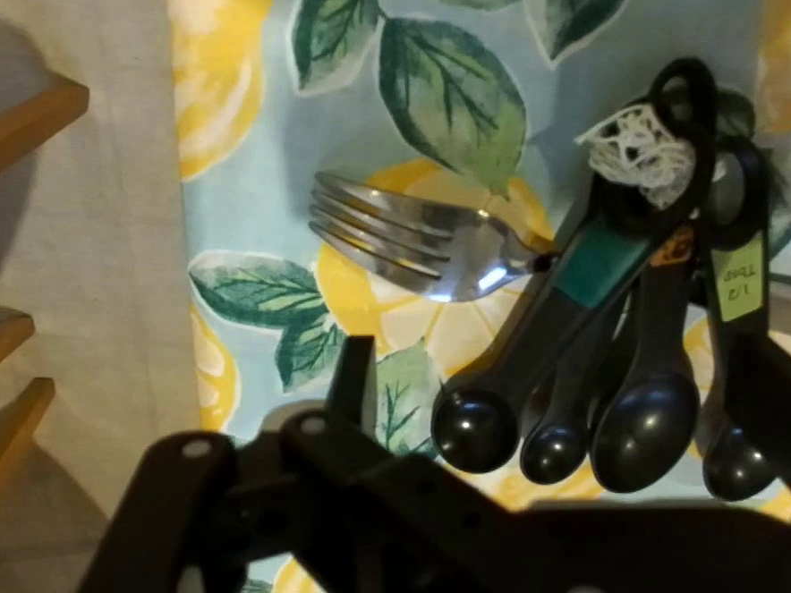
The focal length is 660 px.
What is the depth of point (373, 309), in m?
0.211
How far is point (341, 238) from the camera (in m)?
0.194
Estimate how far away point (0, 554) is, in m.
1.354
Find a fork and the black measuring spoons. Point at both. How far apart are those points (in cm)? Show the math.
Fork: pixel (473, 254), depth ≈ 18.9 cm
Black measuring spoons: pixel (657, 329), depth ≈ 20.0 cm
Gap in the image plane ≈ 6.1 cm
Depth gap = 20.0 - 18.9 = 1.1 cm
Straight-line distance = √(gap in the image plane² + depth gap²) = √(6.1² + 1.1²) = 6.2 cm
